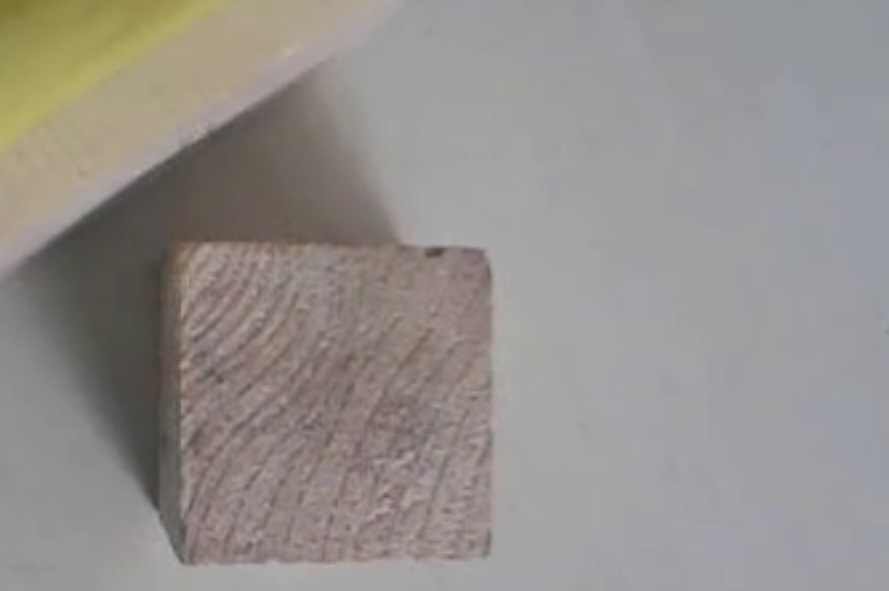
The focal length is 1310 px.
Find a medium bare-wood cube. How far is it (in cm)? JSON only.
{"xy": [328, 371], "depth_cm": 20.0}
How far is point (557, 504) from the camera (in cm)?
26.1
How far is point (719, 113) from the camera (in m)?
0.265
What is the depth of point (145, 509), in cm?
24.4
